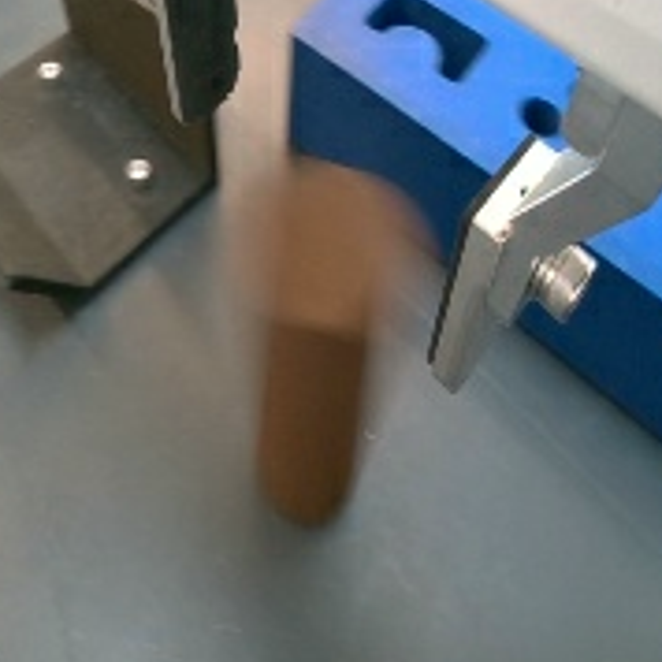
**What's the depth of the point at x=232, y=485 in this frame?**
0.22 metres

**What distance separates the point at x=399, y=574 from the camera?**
0.21 metres

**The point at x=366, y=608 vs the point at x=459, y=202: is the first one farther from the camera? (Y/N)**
N

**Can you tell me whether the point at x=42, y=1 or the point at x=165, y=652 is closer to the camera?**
the point at x=165, y=652

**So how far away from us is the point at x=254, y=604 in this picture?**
0.20 metres

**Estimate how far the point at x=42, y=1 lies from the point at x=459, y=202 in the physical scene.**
0.26 metres

